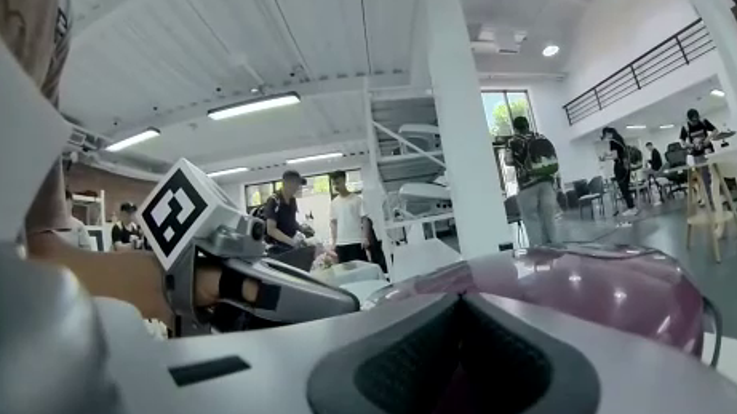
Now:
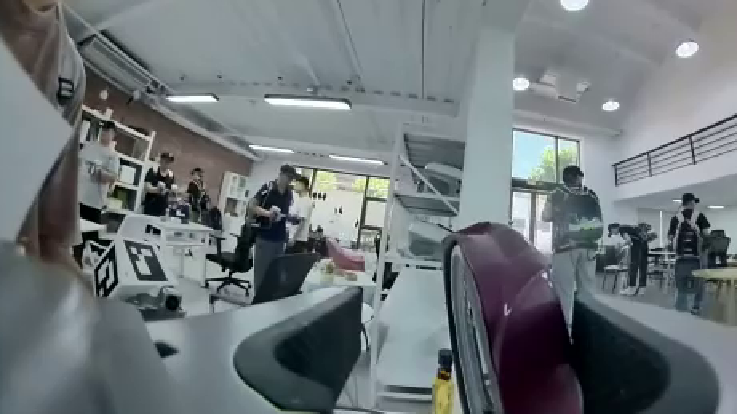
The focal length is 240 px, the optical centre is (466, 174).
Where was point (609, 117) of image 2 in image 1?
[551, 62]
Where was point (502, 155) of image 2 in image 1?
[474, 101]
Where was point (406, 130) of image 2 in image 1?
[372, 97]
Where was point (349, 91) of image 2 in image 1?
[294, 84]
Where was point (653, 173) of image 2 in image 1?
[602, 106]
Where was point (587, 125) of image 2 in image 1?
[532, 73]
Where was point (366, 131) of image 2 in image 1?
[318, 125]
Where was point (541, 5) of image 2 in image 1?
out of view
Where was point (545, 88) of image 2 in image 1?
[485, 45]
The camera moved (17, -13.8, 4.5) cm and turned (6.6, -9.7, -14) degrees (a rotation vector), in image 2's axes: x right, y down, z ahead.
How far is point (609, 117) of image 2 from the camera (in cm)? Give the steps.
Same point in image 1: (551, 62)
Lens distortion: too large to triangulate
Depth ≈ 729.4 cm
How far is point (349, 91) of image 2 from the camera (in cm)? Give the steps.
Same point in image 1: (294, 84)
Lens distortion: too large to triangulate
Depth ≈ 305.5 cm
